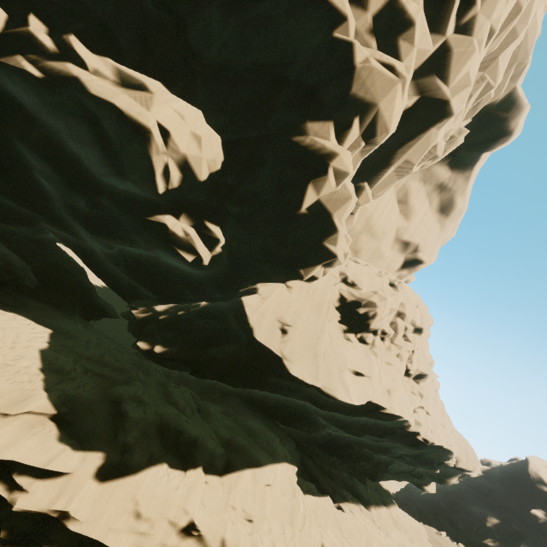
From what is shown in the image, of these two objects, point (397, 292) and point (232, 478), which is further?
point (397, 292)

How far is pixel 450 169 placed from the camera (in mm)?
24656

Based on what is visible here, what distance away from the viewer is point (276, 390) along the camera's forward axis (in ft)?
34.8

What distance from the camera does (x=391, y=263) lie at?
2605 centimetres

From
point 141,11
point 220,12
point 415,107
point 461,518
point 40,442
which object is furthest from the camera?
point 461,518

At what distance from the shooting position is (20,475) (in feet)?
24.8

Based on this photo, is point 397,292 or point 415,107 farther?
point 397,292

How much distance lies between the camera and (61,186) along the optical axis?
1183 centimetres

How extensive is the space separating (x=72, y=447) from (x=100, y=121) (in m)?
10.5

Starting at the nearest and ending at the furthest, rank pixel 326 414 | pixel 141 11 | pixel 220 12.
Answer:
1. pixel 141 11
2. pixel 220 12
3. pixel 326 414

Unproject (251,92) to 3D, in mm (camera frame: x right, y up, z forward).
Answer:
(-911, 7554, 11430)

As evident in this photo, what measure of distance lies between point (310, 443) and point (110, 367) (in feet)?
59.0

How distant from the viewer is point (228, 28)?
11594mm

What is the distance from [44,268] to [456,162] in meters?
32.1

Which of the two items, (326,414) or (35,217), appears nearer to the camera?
(35,217)

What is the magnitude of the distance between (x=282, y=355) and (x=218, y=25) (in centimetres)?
1392

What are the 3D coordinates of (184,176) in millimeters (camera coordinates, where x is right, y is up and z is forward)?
(-3595, 3904, 11008)

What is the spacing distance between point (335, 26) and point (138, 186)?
10.1 metres

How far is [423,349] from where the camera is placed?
67.8 feet

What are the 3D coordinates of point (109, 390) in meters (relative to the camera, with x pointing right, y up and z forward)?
(-6.87, -4.90, 11.48)

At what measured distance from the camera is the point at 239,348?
34.6 feet

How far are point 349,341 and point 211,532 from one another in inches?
378

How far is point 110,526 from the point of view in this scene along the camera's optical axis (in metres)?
8.12
